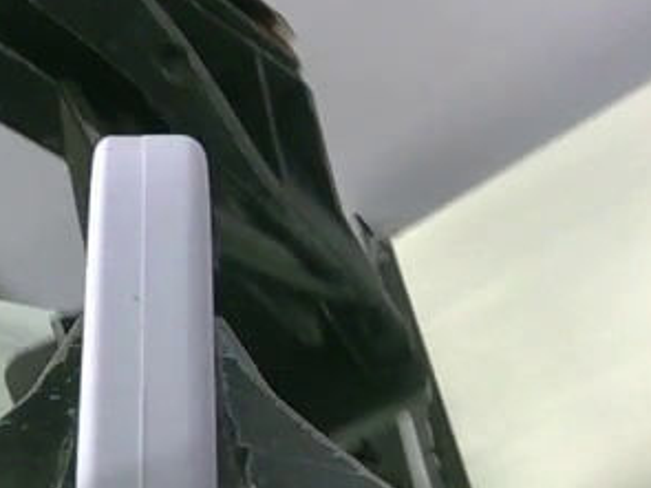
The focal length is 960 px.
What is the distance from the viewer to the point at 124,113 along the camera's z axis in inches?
9.85

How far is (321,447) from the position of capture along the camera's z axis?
0.094m

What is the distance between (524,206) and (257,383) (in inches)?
23.31

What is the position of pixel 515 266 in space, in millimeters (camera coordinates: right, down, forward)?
(120, 14, 650)

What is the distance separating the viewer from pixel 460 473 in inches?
21.87

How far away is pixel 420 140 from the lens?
771 millimetres

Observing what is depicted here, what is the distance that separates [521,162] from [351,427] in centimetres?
55.3

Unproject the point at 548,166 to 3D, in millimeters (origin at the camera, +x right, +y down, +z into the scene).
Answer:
(152, -54, 701)

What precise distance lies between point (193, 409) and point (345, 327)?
0.577ft

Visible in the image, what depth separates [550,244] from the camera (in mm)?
644

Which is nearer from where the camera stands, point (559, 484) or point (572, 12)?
point (559, 484)

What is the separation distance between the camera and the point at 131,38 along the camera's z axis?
238 millimetres

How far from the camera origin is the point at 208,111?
0.248 m

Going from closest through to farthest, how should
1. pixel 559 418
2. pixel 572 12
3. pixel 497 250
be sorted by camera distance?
1. pixel 559 418
2. pixel 497 250
3. pixel 572 12

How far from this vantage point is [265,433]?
9.6 cm

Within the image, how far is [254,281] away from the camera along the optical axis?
25.4 cm

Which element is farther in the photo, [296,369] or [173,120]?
[296,369]

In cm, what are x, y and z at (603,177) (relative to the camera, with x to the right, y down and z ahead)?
(17.7, -4.4, 66.0)

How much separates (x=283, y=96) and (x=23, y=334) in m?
0.220

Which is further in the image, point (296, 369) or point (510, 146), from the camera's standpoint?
point (510, 146)

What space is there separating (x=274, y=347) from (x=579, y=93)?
551mm

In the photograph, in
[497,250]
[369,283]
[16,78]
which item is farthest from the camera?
[497,250]

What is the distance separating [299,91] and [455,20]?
45.2 cm
